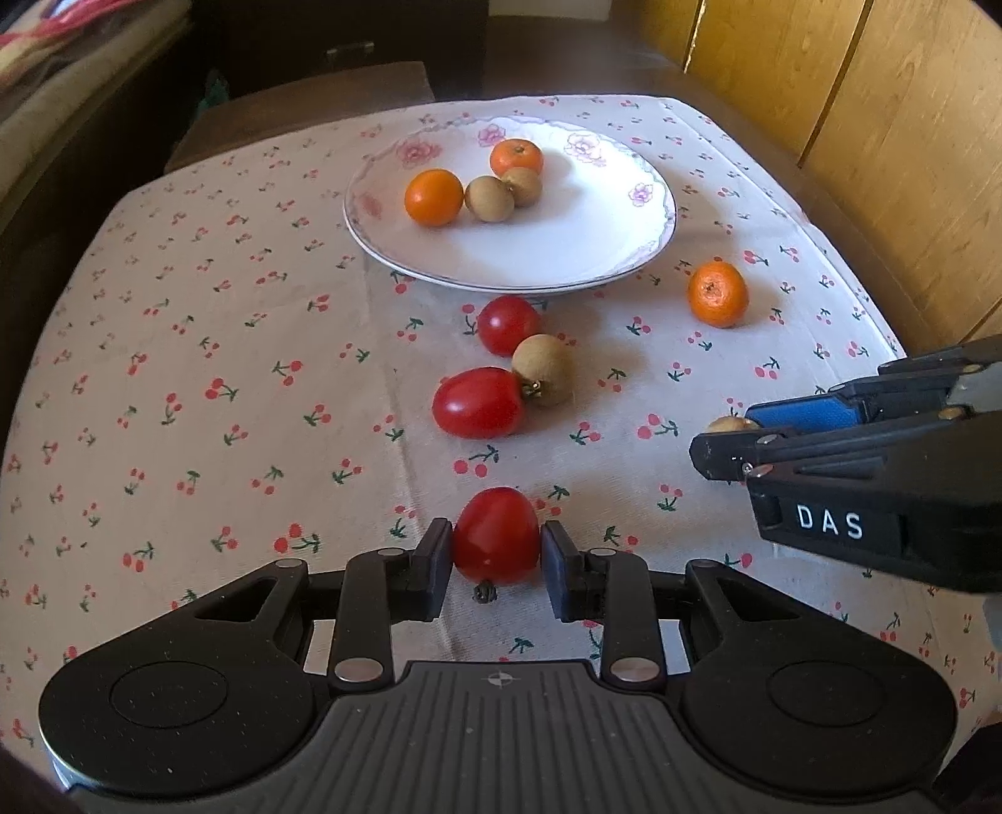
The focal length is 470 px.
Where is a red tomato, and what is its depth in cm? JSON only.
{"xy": [496, 536], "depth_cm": 14.4}
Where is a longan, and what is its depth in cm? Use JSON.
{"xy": [543, 368], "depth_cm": 18.8}
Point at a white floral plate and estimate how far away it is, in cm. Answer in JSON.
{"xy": [582, 245], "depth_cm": 25.2}
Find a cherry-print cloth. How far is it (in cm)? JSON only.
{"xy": [219, 351], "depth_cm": 21.4}
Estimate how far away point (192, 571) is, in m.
0.160
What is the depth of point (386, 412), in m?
0.203
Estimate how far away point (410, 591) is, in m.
0.103
